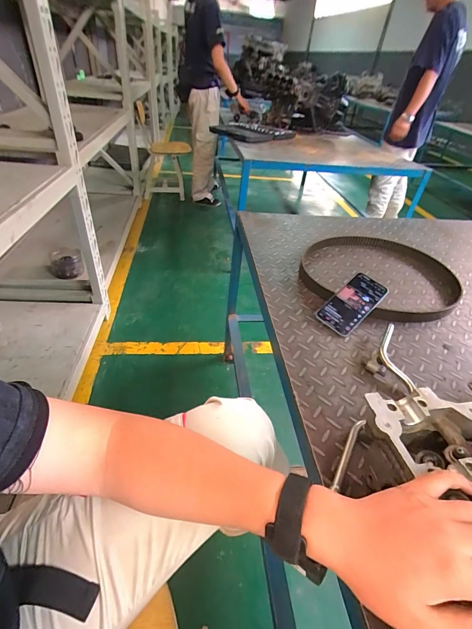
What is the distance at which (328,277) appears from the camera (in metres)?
0.740

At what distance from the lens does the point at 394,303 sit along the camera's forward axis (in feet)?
2.274

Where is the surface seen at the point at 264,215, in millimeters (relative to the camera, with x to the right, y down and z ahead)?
(87, -299, 946)

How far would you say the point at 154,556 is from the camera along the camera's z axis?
0.352 meters

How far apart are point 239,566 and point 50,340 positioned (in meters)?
0.997

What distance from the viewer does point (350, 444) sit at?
1.434ft

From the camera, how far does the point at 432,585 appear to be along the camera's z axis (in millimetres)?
211

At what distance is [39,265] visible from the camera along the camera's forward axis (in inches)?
59.65

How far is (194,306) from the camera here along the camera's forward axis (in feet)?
5.555

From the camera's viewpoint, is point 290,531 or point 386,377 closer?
point 290,531

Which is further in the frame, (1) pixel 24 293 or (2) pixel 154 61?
(2) pixel 154 61

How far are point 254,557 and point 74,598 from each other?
0.675 m

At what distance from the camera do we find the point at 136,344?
1.379 metres

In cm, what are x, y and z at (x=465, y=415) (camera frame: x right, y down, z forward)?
(25.0, 11.0, 34.3)

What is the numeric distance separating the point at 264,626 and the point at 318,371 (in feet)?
2.209

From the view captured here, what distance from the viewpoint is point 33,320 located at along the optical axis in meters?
1.255

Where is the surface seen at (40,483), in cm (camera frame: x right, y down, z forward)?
(-17.2, 14.9, 27.7)

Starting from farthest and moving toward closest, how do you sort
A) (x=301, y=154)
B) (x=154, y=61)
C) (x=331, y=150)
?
(x=154, y=61), (x=331, y=150), (x=301, y=154)

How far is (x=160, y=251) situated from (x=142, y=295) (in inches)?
16.92

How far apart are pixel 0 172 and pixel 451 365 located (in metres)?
1.253

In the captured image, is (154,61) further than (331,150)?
Yes

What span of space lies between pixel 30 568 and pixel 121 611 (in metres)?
0.110

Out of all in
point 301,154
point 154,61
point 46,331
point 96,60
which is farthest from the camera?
point 154,61
